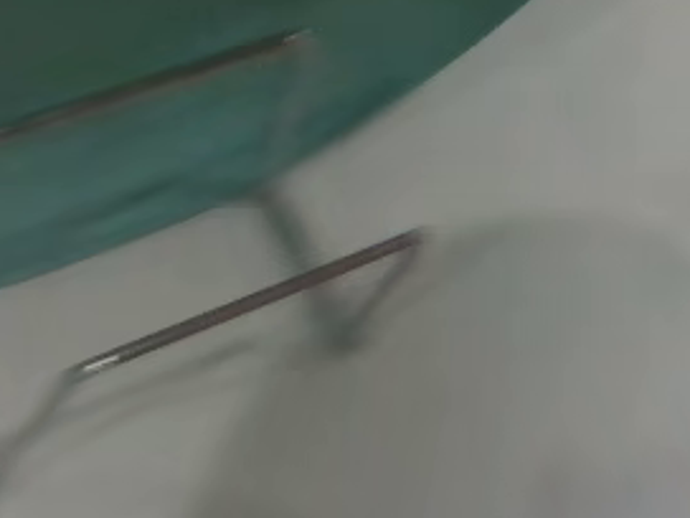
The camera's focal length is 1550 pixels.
- What depth does the camera see the rack at (178, 333) at in inches?
- 12.8 inches
- What depth does the camera see the spot at (630, 267) at in inches?
- 14.0 inches
- What depth does the camera see the spot at (219, 199) at in inches?
- 13.0 inches
